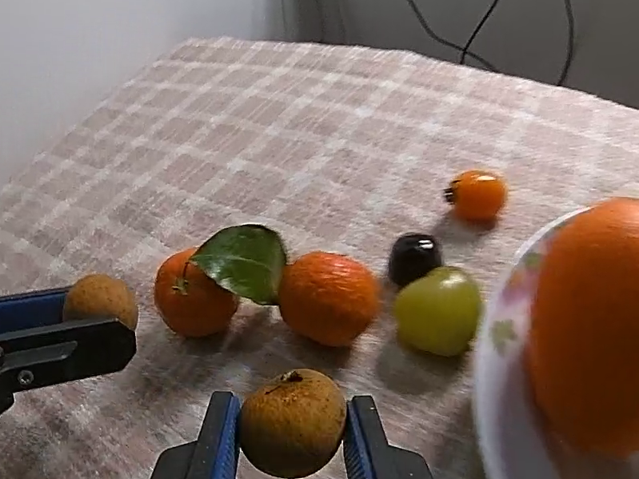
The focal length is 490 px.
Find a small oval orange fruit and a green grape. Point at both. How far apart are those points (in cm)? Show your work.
Small oval orange fruit: pixel (195, 308), depth ≈ 19.6 cm
Green grape: pixel (440, 308), depth ≈ 17.4 cm
Difference in the image plane ≈ 9.3 cm
Depth difference = 19.6 − 17.4 = 2.2 cm
Distance = √(difference in the image plane² + depth difference²) = √(9.3² + 2.2²) = 9.6 cm
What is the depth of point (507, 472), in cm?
12.1
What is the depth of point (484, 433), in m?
0.128
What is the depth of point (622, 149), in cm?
24.2
